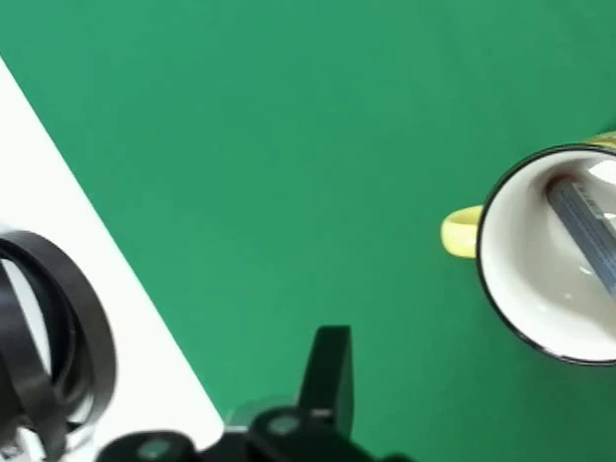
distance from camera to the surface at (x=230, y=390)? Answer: approximately 59.0 cm
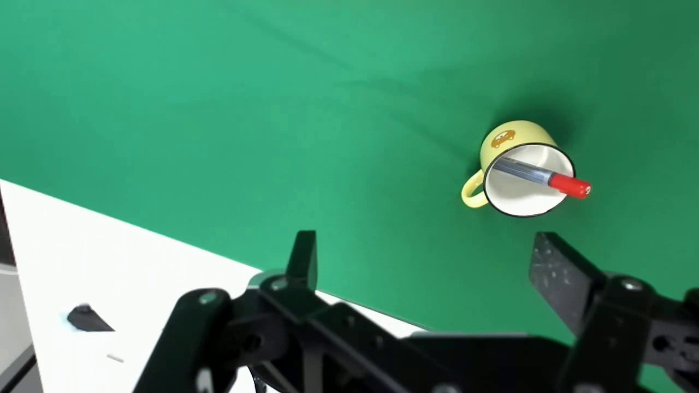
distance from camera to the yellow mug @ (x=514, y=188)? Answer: approximately 48.6 cm
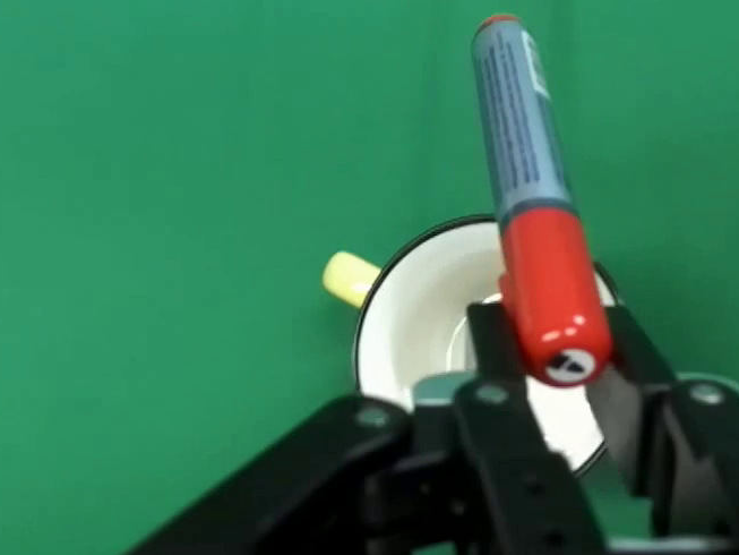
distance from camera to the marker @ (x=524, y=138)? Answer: approximately 18.4 cm
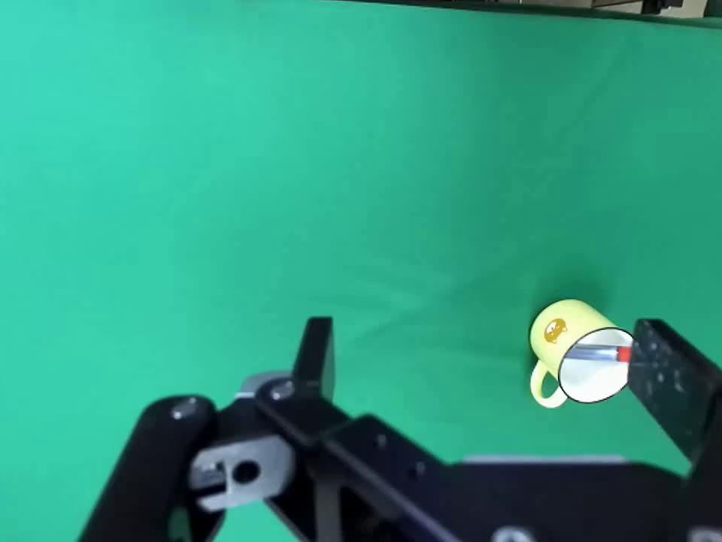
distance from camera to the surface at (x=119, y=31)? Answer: approximately 48.2 cm
